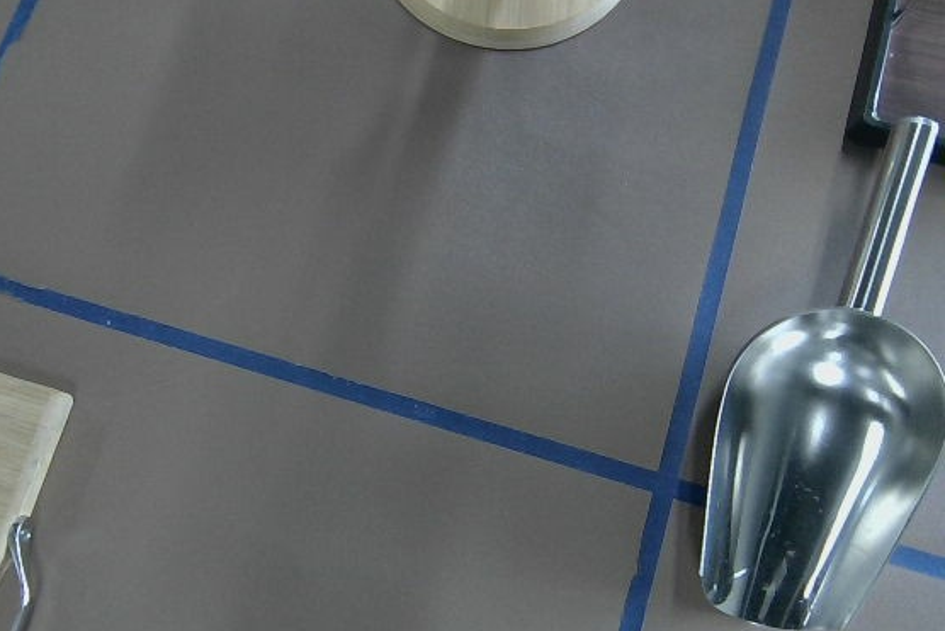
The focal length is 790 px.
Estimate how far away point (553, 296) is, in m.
0.395
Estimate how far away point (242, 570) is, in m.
0.371
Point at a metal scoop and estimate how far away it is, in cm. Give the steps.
Pixel: (830, 436)
Edges: (796, 628), (870, 206)
Span in pixels = sqrt((870 - 796)^2 + (628 - 206)^2) = 428 px
Actual span ≈ 19.4 cm
Depth = focal length * actual span / span in pixels = 790 * 19.4 / 428 = 35.8 cm
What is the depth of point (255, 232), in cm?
40.6
